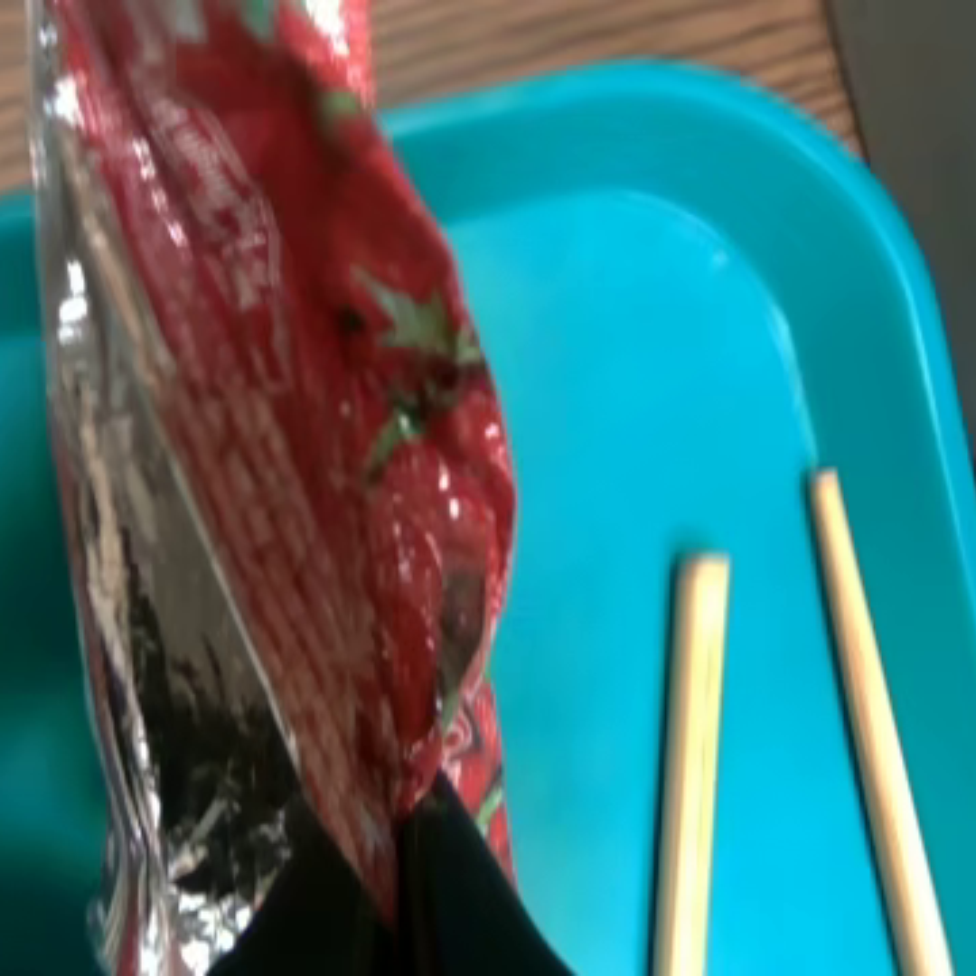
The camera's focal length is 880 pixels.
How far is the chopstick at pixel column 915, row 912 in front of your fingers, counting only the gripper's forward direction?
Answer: 3.2 centimetres
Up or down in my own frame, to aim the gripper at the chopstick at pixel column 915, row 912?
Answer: down
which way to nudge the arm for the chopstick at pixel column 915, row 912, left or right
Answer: right
